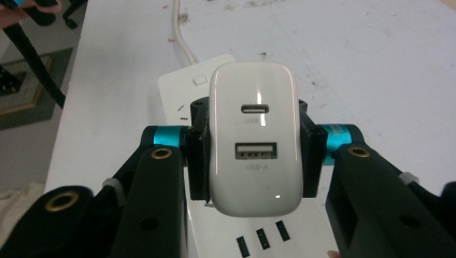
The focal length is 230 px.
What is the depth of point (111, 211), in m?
0.07
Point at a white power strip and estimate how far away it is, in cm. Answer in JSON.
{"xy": [227, 237], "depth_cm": 15.3}
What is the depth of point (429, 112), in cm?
21.4
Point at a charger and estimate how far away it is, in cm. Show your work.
Pixel: (255, 166)
Edges: (254, 62), (256, 216)
Size in pixels = sqrt((256 - 254)^2 + (216 - 62)^2) = 154 px
Actual size: about 6.3 cm
Depth = focal length * actual size / size in pixels = 230 * 6.3 / 154 = 9.4 cm
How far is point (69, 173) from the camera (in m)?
0.23
